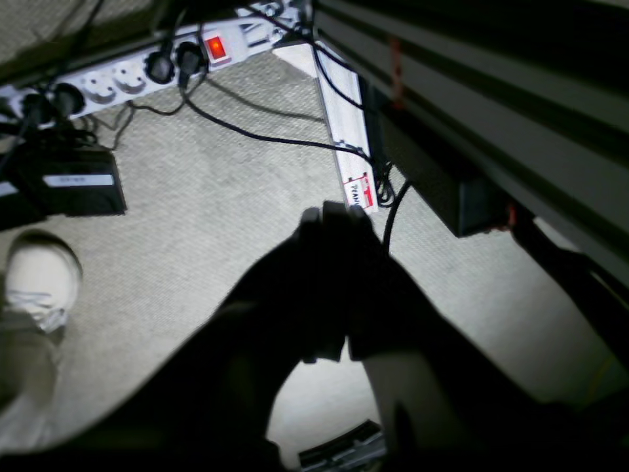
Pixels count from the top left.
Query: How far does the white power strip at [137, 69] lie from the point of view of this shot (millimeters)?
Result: Somewhere near 587 millimeters.
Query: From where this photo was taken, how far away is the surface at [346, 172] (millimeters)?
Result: Looks like 790 millimeters.
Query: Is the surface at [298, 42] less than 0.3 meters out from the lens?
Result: No
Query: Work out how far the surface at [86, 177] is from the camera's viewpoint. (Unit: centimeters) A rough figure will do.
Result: I'd say 64 centimeters.
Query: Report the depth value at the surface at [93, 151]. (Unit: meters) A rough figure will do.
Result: 0.65 meters or so.
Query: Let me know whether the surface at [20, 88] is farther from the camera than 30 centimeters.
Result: Yes
